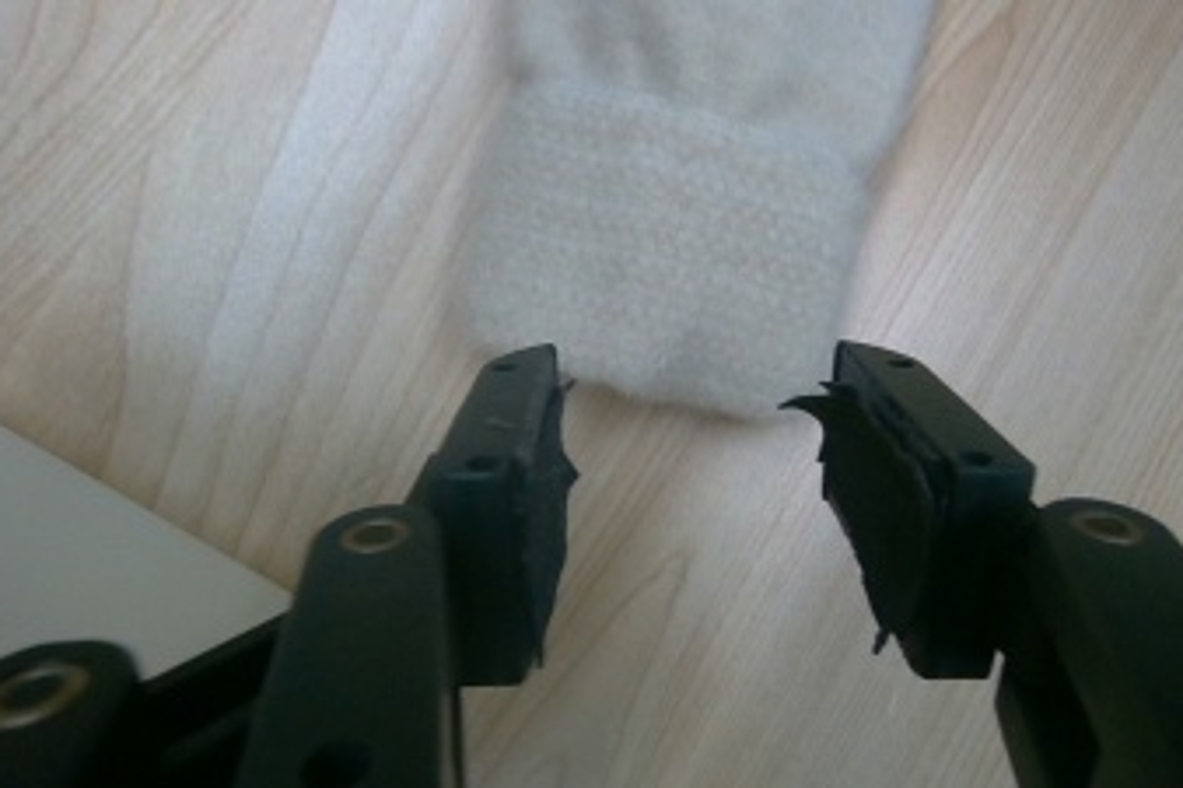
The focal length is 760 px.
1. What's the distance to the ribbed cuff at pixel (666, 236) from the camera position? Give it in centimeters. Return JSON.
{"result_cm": 15.7}
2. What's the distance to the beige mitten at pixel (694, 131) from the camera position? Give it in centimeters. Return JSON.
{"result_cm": 16.3}
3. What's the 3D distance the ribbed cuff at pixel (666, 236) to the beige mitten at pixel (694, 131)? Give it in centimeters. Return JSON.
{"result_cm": 2.6}
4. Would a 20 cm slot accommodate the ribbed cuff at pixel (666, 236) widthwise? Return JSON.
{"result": true}
